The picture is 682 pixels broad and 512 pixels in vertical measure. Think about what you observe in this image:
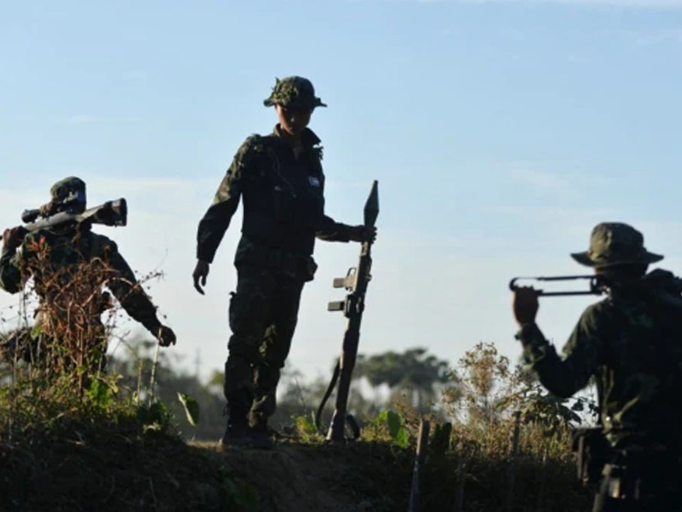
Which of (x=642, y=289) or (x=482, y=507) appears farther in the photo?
(x=482, y=507)

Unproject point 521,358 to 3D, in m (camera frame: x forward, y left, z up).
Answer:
(8.49, -0.95, -0.54)

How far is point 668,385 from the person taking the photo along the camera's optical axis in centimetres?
864

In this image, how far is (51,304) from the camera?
1064 cm

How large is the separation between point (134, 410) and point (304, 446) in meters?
1.72

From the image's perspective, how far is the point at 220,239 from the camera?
11453mm

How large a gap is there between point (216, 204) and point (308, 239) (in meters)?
0.74

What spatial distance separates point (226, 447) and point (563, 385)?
11.6 feet

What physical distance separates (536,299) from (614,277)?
0.51 metres

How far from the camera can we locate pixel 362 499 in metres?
11.3

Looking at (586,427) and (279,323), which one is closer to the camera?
(586,427)

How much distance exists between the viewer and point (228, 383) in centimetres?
1145

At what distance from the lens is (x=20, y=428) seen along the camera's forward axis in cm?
988

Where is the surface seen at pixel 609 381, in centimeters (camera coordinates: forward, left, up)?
(870, -145, -68)

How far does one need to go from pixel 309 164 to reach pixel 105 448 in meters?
2.77

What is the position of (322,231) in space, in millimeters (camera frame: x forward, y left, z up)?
(11944, 139, 182)

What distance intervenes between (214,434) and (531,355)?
32.3 meters

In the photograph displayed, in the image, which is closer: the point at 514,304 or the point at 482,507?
the point at 514,304

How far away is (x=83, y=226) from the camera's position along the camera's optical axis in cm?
1164

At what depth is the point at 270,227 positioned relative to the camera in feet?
37.6

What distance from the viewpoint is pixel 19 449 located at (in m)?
9.64
